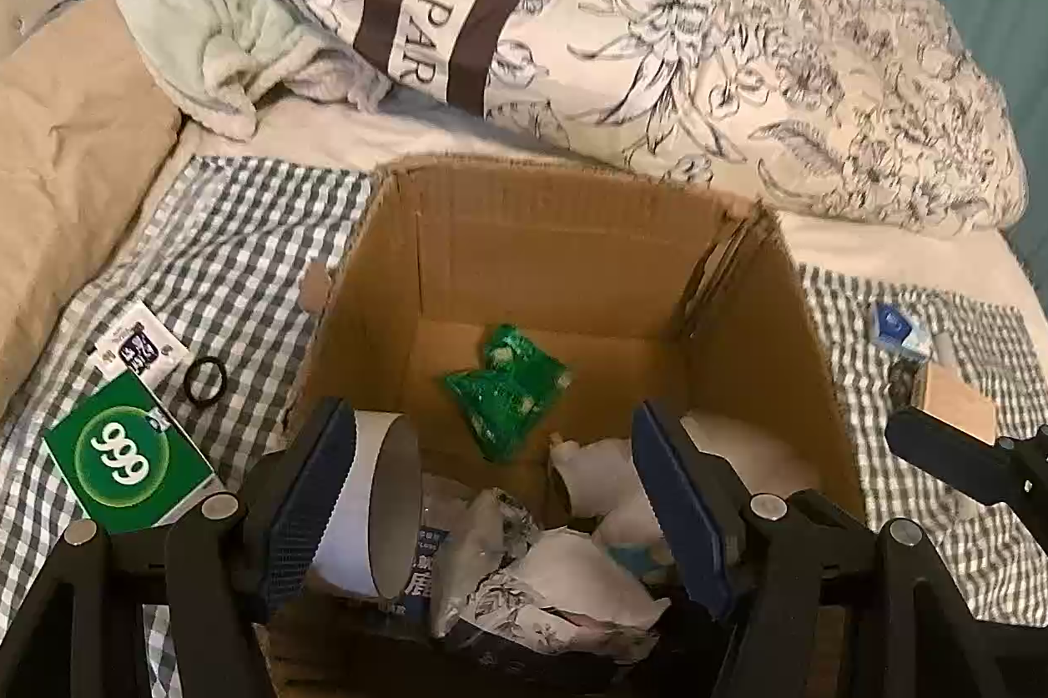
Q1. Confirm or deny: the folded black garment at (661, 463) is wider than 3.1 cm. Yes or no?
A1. There isn't a folded black garment in this view.

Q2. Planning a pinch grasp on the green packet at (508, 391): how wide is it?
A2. The estimated width of the green packet at (508, 391) is 5.6 cm.

